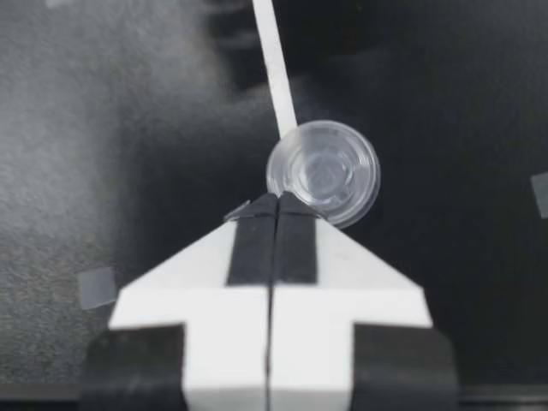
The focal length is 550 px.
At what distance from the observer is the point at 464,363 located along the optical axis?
0.754ft

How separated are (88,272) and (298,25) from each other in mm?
158

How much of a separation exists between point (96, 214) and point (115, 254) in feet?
0.075

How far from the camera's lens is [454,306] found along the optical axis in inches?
9.21

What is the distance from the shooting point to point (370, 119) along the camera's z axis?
25.3 centimetres

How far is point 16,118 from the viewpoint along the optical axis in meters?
0.286

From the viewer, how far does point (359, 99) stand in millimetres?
255

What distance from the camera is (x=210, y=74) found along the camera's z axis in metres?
0.270

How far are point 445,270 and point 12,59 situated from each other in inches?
9.70

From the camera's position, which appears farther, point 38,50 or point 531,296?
point 38,50

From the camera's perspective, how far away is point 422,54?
25.3 cm

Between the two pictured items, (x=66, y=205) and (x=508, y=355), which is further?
(x=66, y=205)

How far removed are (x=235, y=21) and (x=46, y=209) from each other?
5.28 inches

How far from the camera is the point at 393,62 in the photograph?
0.837 feet

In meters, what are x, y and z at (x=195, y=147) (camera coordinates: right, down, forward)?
(-0.037, -0.032, 0.266)

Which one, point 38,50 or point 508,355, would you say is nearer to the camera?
point 508,355

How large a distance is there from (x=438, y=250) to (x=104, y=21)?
0.671 ft

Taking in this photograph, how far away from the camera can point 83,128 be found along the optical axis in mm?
279

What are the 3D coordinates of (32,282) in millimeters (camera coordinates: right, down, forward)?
(-119, 35, 271)

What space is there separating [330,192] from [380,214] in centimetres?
2.6

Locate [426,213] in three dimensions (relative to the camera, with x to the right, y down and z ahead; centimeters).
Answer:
(6.9, 0.0, 24.2)
